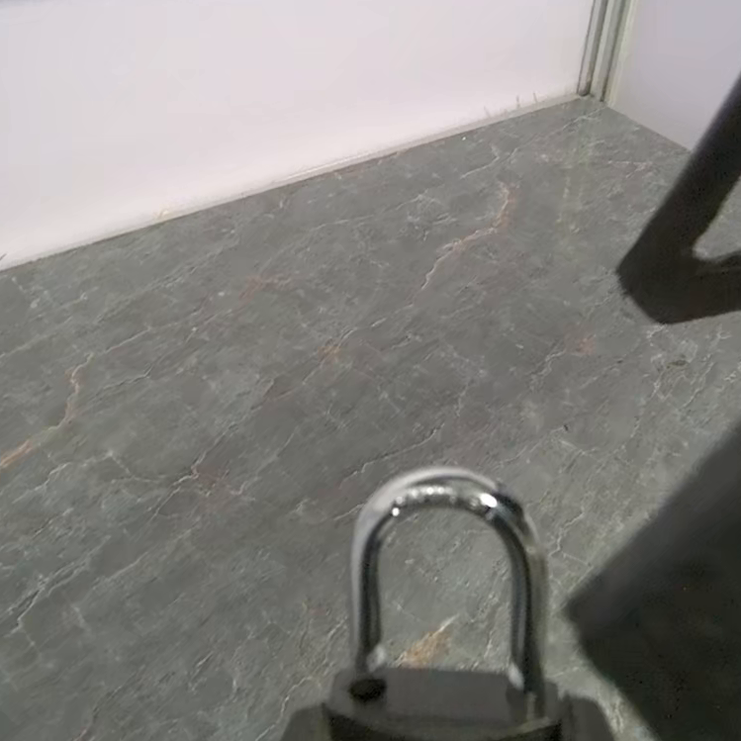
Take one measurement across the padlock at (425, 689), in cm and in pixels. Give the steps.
Real span ≈ 3.1 cm
Edges: (332, 689), (555, 689)
Span in the image = 555 − 332 = 223 px
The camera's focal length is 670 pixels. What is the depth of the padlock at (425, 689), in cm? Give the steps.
Depth = focal length × real span ÷ span in the image = 670 × 3.1 ÷ 223 = 9.3 cm
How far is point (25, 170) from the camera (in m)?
0.511
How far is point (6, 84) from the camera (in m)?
0.478
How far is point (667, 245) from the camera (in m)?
0.132
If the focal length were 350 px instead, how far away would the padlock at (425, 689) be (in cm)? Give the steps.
Depth = focal length × real span ÷ span in the image = 350 × 3.1 ÷ 223 = 4.9 cm
